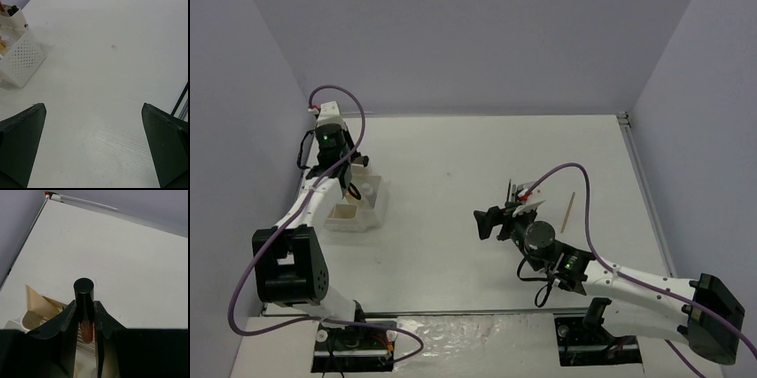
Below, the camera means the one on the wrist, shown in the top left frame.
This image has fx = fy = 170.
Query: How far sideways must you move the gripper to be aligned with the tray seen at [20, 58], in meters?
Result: 0.185 to the left
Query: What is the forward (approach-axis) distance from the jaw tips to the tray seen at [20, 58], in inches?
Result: 9.8
